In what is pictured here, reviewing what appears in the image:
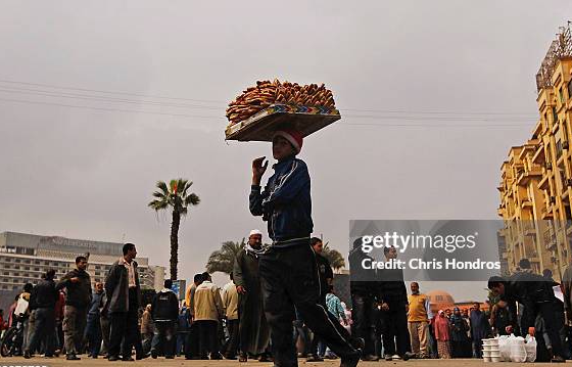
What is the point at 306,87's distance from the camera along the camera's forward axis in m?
5.36

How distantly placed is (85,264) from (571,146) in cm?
4463

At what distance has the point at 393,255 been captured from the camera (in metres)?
10.2

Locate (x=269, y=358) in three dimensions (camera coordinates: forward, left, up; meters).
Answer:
(10.41, 0.28, -2.88)

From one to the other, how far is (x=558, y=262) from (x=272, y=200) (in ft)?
184

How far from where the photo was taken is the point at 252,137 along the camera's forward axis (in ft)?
18.0

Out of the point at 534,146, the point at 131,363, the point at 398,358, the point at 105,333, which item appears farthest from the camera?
the point at 534,146

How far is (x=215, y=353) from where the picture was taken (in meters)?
12.3

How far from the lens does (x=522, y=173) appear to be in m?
67.0

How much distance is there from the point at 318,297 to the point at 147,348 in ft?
47.6

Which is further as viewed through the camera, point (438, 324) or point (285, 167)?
point (438, 324)

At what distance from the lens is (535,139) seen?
6528cm

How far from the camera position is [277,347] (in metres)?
4.81

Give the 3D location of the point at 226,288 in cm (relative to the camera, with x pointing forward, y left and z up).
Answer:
(1309, 124, -218)

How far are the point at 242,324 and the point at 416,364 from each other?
3.12m

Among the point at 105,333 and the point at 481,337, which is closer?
the point at 105,333

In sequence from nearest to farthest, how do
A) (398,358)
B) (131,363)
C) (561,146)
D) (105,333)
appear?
(131,363) < (398,358) < (105,333) < (561,146)

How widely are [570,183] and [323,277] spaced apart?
45566 mm

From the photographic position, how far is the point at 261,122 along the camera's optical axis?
17.1ft

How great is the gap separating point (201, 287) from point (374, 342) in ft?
13.9

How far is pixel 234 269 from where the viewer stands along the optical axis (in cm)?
1036

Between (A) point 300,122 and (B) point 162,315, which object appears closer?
(A) point 300,122

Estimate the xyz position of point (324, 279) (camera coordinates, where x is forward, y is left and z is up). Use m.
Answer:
(8.93, -0.54, -1.36)
